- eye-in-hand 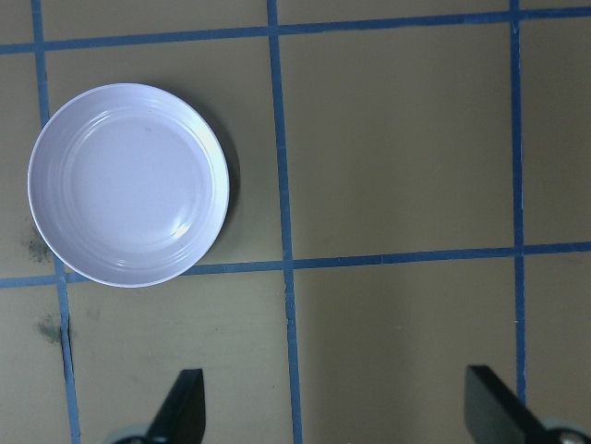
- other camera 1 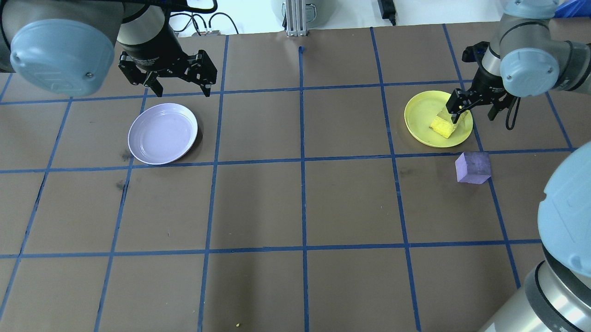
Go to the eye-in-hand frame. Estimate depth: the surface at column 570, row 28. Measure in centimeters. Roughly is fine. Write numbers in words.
forty-three centimetres
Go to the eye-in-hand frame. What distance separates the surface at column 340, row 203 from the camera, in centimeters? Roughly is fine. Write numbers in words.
forty-four centimetres
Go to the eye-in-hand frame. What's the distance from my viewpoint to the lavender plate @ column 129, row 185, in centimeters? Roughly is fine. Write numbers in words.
forty-four centimetres
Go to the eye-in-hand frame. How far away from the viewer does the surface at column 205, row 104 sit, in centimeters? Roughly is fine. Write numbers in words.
forty-four centimetres
